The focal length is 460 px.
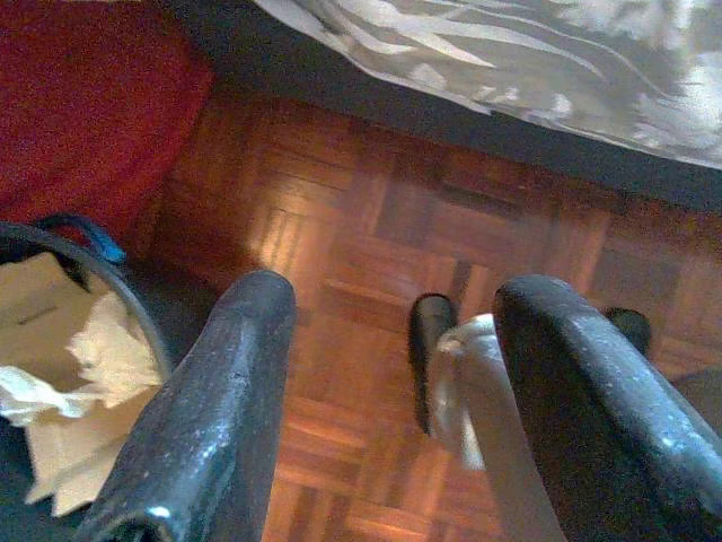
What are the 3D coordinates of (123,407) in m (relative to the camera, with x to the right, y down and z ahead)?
(-0.255, 0.145, 0.485)

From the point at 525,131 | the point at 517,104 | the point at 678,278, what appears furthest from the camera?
the point at 678,278

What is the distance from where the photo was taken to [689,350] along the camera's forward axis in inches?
24.85

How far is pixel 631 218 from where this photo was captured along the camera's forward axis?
2.081 ft

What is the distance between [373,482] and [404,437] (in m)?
0.079

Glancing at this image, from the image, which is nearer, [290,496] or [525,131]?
[525,131]

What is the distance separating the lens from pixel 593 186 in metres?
0.634

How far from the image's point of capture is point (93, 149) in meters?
0.471

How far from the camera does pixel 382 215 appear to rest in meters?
0.644

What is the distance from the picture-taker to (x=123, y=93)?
467 millimetres

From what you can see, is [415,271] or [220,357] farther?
[415,271]

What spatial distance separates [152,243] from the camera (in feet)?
2.130

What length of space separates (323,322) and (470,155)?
0.315 metres

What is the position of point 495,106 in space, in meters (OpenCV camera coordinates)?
(0.129, -0.158, 0.436)

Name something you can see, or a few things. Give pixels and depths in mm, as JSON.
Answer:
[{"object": "dark bin", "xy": [135, 298], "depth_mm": 353}]

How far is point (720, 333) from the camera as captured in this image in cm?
62.9

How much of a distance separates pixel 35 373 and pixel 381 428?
1.391 feet

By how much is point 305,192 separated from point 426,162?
0.177 metres
